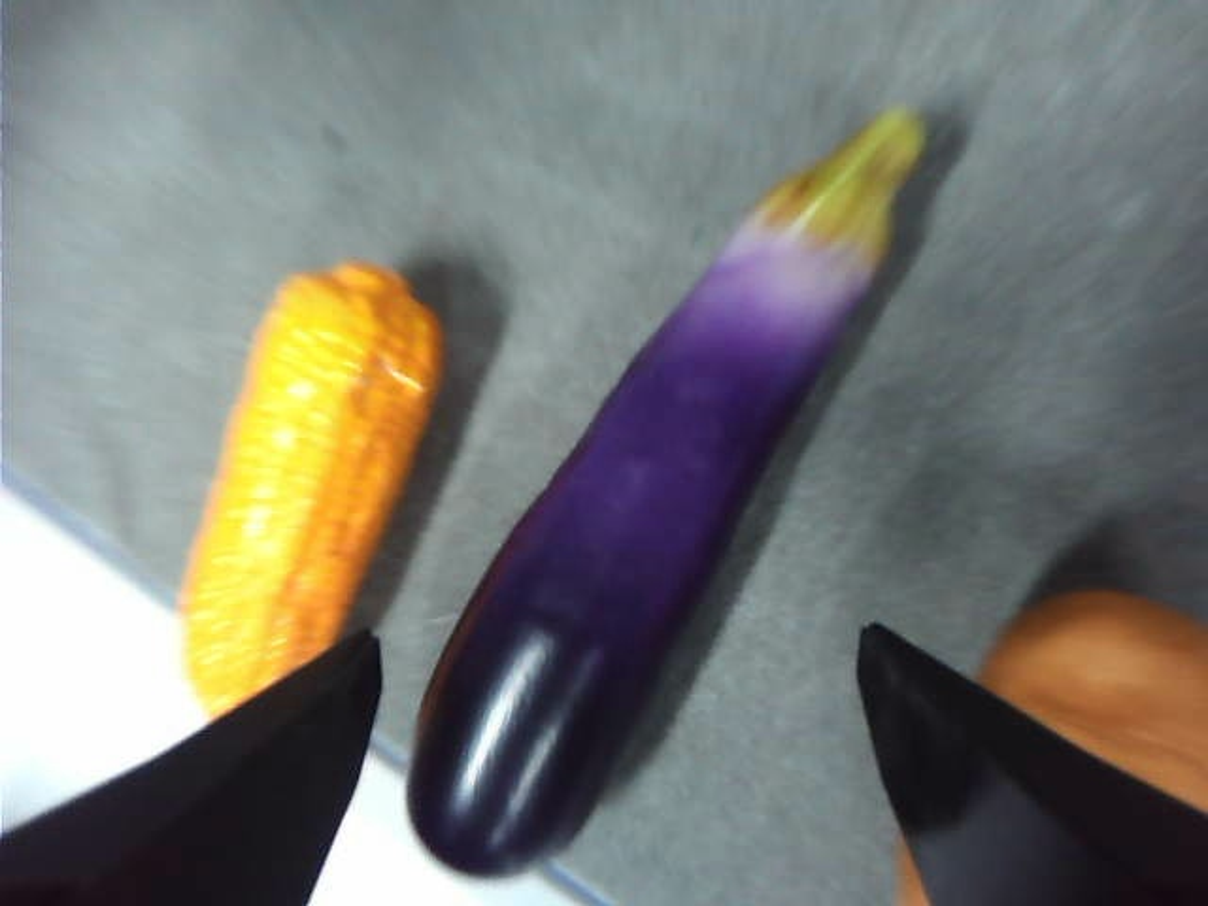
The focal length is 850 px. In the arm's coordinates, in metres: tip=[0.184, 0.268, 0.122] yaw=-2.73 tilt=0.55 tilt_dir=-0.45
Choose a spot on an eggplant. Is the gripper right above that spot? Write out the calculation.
Eggplant: at (652, 508)
Spot straight below the gripper: (764, 582)
Gap right in the image ≈ -0.017 m
Gap up in the image ≈ 0.019 m
Image right, in the arm's axes = (cos(yaw), sin(yaw)) = (cos(-2.73), sin(-2.73)) = (-0.916, -0.400)
Image up, in the arm's axes = (-sin(yaw), cos(yaw)) = (0.400, -0.916)
Move = gap right × image right + gap up × image up = -0.017 × (-0.916, -0.400) + 0.019 × (0.400, -0.916) = (0.023, -0.011) m
Target = tip + move = (0.184, 0.268) + (0.023, -0.011) = (0.207, 0.257) m
Length of the move = √(0.023² + (-0.011)²) = 0.025 m
Lined up (within 0.02 m)? 0.025 ≥ 0.02, so no
